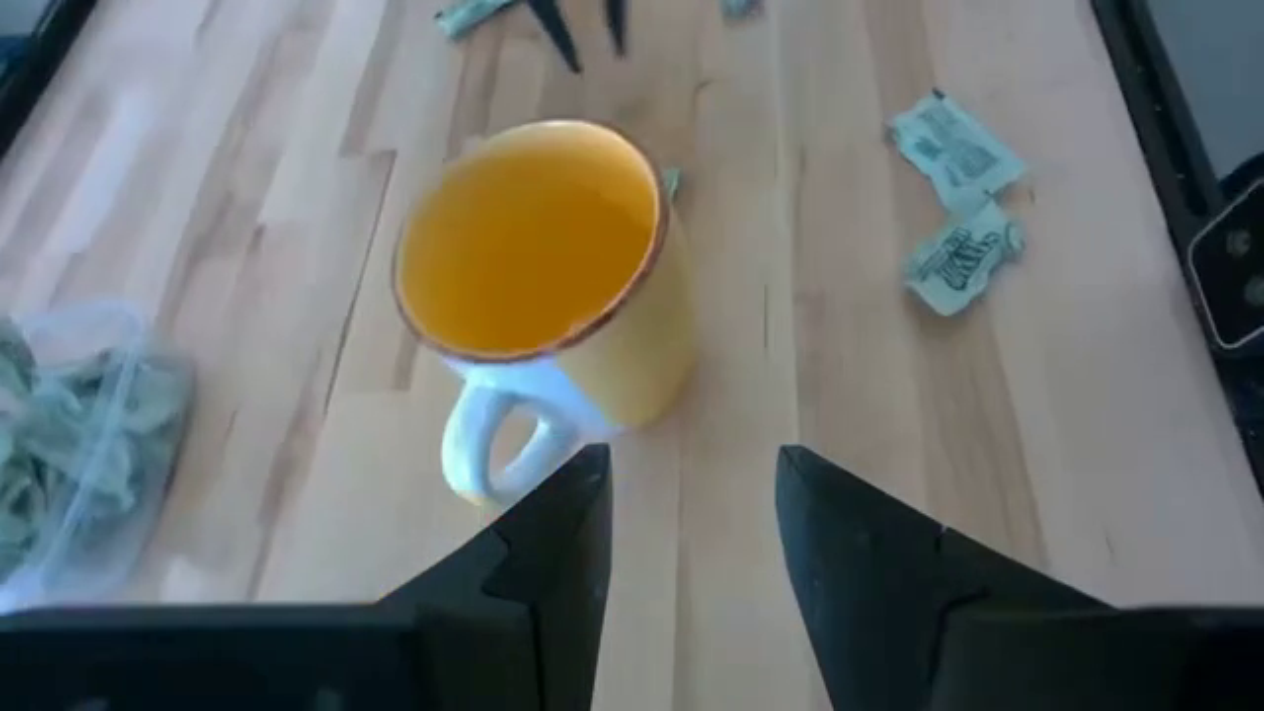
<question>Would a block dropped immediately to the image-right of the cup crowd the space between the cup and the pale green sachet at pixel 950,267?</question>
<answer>yes</answer>
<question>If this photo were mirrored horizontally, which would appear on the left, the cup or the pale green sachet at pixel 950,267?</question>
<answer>the pale green sachet</answer>
